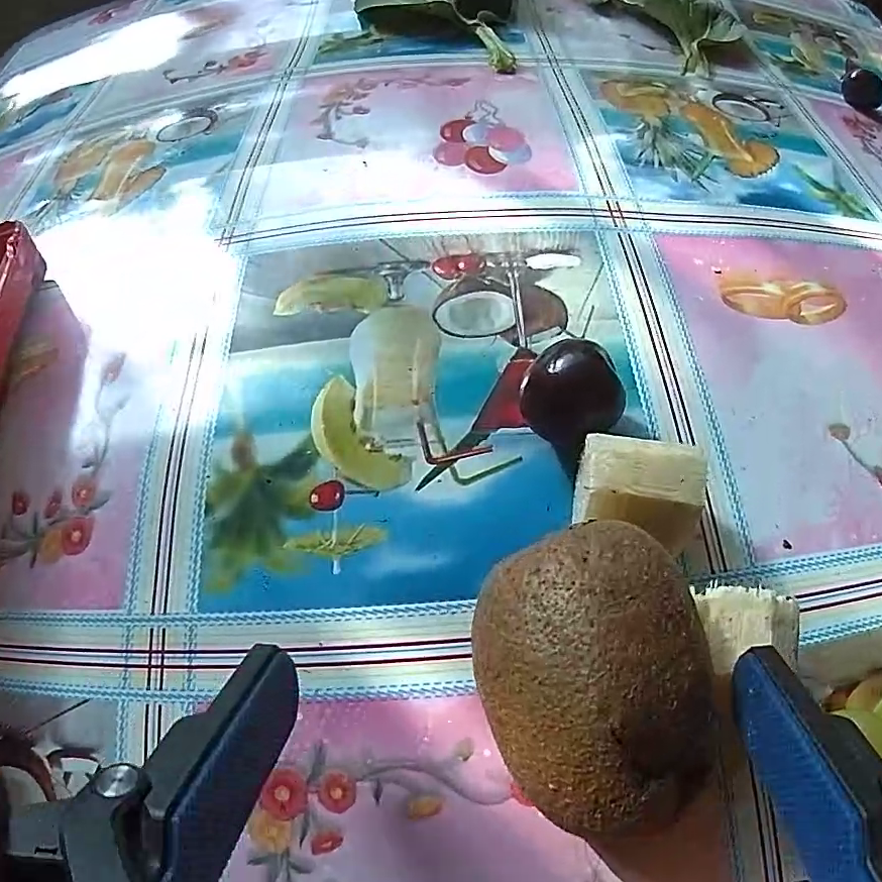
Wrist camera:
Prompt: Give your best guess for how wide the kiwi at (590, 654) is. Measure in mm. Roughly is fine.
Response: about 42 millimeters

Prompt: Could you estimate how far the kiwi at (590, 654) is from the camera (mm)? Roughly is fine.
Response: about 99 millimeters

